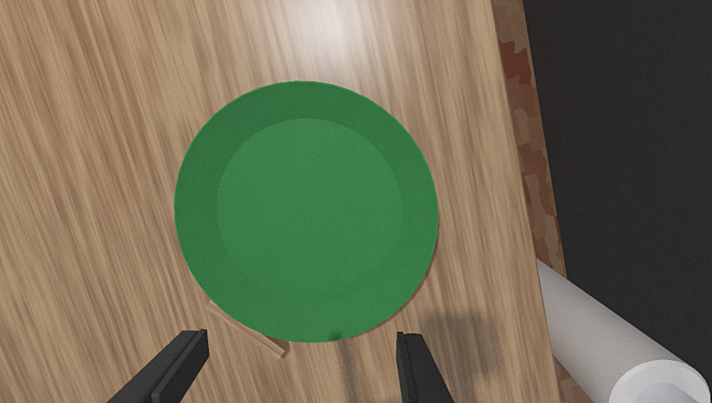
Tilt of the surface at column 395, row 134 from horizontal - 40 degrees
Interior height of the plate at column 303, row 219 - 2.2 centimetres
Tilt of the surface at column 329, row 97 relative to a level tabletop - 40 degrees
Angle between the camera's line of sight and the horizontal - 80 degrees
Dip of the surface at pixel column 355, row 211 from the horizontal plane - 0 degrees
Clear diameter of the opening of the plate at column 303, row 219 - 23.1 centimetres
